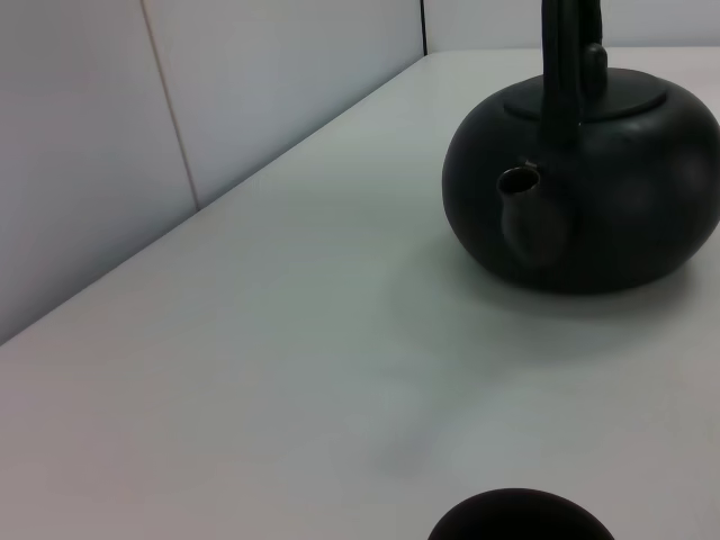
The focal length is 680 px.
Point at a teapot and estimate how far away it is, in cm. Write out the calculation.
Pixel: (581, 174)
Edges: (488, 98), (704, 242)
Size in the image = sqrt((704 - 488)**2 + (242 - 98)**2) = 260 px
Actual size ~ 12.0 cm
Depth = focal length * actual size / size in the image = 680 * 12.0 / 260 = 31.4 cm
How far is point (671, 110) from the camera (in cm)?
30.2
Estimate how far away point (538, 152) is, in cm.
29.8
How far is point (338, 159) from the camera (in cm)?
55.0
